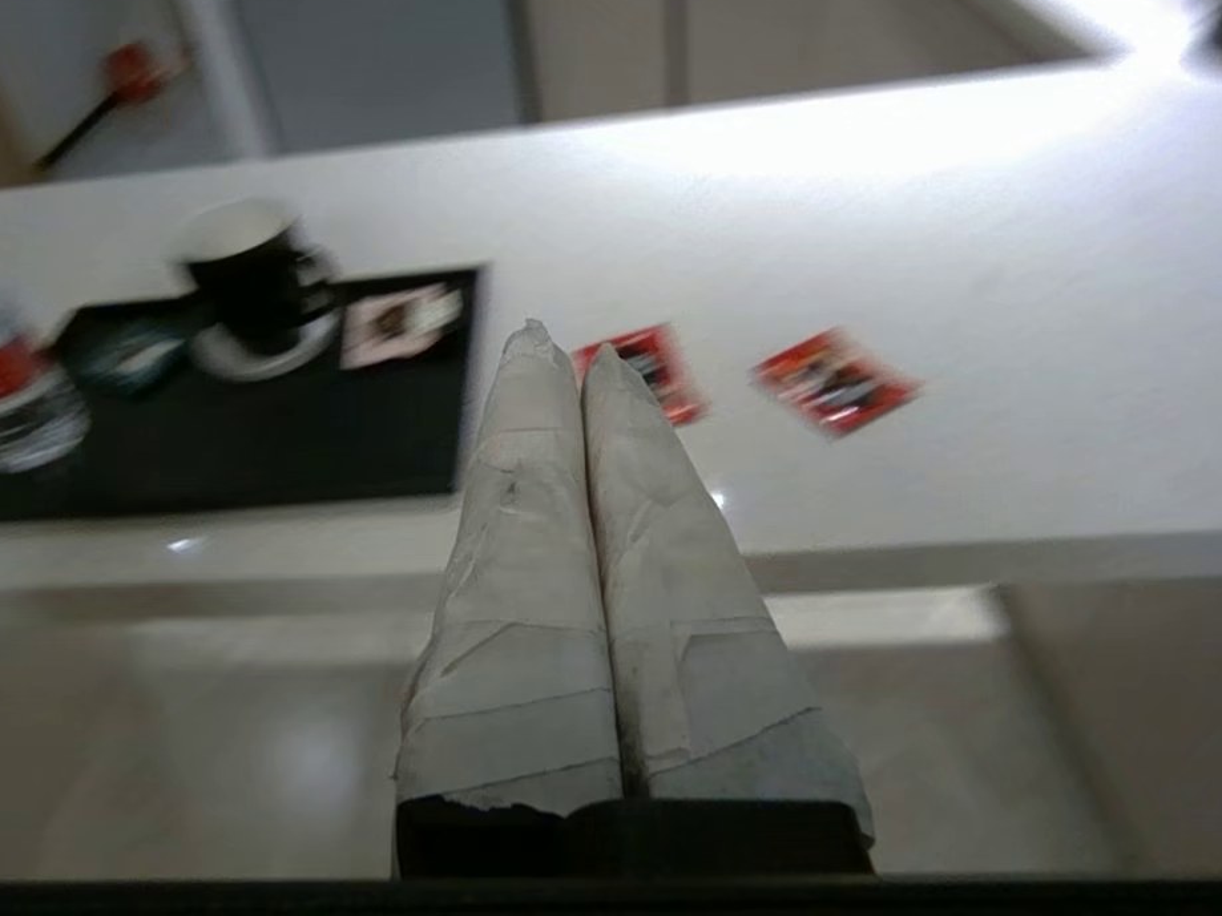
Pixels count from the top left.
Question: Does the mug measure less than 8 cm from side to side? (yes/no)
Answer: No

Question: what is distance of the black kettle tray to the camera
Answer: ~58 cm

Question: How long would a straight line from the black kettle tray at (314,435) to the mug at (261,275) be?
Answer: ~12 cm

